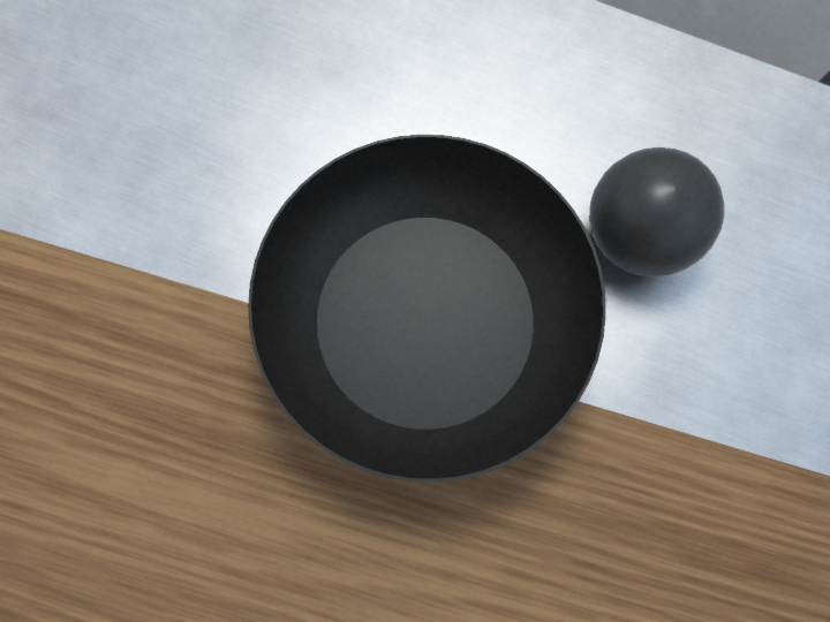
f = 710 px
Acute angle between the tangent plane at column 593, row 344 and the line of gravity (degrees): 7
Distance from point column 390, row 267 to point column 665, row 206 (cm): 14
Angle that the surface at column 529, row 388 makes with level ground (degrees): 44
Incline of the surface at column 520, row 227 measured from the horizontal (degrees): 49
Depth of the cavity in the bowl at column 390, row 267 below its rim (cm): 5
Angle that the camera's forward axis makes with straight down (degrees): 13
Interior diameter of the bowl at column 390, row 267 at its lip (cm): 17
